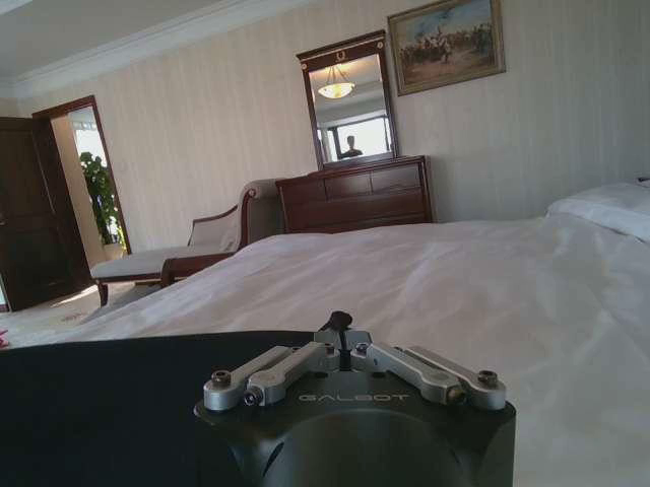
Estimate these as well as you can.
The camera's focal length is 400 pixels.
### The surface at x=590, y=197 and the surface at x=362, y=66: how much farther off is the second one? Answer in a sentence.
It's 7 feet farther away.

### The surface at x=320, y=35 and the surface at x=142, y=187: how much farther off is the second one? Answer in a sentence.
It's 3 feet farther away.

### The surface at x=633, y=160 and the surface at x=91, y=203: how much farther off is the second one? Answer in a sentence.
It's 7 feet farther away.

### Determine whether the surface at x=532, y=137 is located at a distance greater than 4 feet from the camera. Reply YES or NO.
YES

